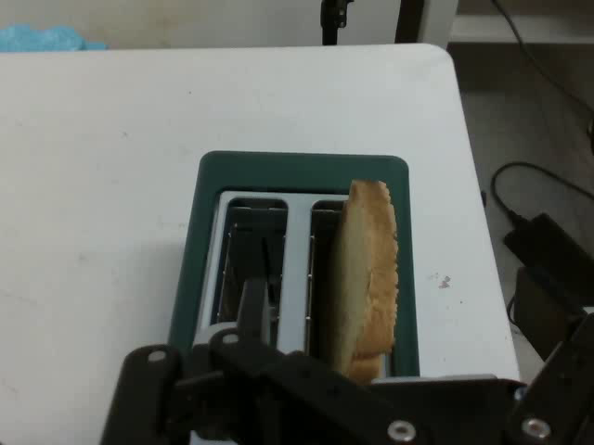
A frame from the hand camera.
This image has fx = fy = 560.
[request] How far do you reckon the spot at (506, 56) is from the slice near (368, 270)? Reply in plain English.
[reply] The estimated distance from the slice near (368, 270) to the spot at (506, 56) is 1.444 m.
[request] Tell me the distance between the camera and the slice near (368, 270). Reply in plain English.
[reply] The slice near (368, 270) has a depth from the camera of 0.243 m.
[request] Find the real distance, not the image one, between the spot at (296, 63) and the spot at (445, 30). Reply in plain English.
[reply] The 3D distance between the spot at (296, 63) and the spot at (445, 30) comes to 0.567 m.
[request] The spot at (355, 59) from the spot at (277, 68), distance? Reply in plain English.
[reply] The distance separating the spot at (355, 59) and the spot at (277, 68) is roughly 0.089 m.
